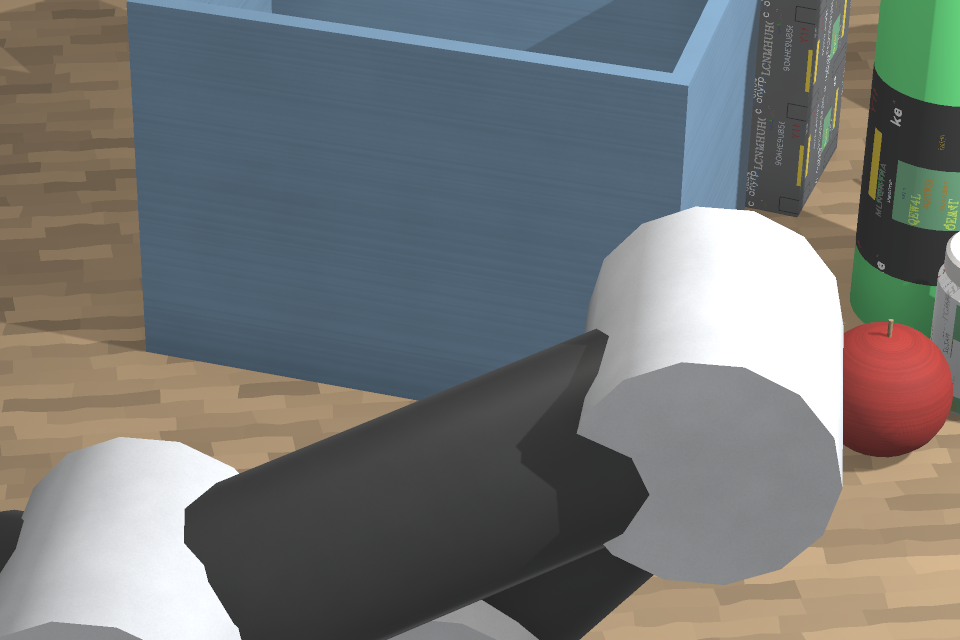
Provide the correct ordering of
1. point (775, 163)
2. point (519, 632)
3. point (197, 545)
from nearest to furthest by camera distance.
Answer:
point (197, 545) < point (519, 632) < point (775, 163)

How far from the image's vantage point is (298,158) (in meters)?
1.52

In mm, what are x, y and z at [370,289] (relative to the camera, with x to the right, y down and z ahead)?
(-59, -16, 1548)

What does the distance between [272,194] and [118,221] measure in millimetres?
226

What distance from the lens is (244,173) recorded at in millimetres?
1530

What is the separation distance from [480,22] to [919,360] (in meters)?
0.34

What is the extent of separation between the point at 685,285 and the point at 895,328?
0.40m

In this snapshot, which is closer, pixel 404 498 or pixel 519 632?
pixel 404 498

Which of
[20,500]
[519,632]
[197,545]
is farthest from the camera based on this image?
[20,500]

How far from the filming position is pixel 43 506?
3.710 feet

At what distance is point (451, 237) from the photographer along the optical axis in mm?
1515

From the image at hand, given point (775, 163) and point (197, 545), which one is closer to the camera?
point (197, 545)

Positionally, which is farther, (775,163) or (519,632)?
(775,163)

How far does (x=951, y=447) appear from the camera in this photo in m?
1.55

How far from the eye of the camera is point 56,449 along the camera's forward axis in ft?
5.03

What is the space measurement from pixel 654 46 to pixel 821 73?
0.450 feet

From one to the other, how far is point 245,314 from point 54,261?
169mm

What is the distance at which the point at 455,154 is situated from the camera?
4.878ft

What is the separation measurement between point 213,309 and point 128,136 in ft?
0.89

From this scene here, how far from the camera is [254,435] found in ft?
5.08

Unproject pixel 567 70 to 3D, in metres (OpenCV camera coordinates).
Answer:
(0.044, -0.126, 1.442)

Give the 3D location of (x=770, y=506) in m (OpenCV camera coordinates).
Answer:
(0.115, 0.074, 1.134)

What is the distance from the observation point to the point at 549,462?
112.3 cm
